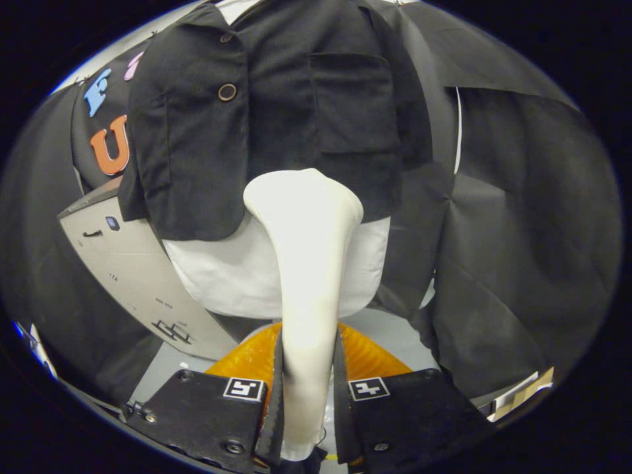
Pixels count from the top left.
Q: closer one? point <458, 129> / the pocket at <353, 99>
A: the pocket at <353, 99>
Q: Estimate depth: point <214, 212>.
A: 23.4 cm
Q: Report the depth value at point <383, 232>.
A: 27.6 cm
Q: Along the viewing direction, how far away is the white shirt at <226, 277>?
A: 28.2 cm
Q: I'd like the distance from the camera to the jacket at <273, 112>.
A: 18.4 cm
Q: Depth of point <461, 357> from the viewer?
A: 60.2 cm
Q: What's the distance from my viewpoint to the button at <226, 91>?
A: 16.0 cm
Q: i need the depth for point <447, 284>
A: 71.5 cm
